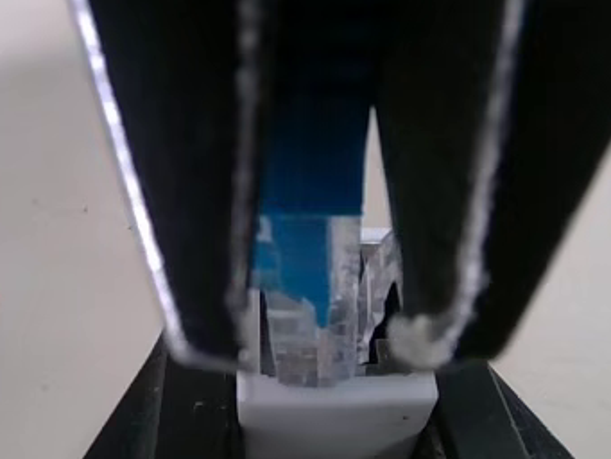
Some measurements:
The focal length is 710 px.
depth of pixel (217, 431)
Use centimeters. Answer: 6.5 cm
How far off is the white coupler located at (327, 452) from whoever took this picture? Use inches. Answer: 2.8 in
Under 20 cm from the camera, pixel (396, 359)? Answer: yep
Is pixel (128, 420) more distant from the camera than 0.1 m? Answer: nope
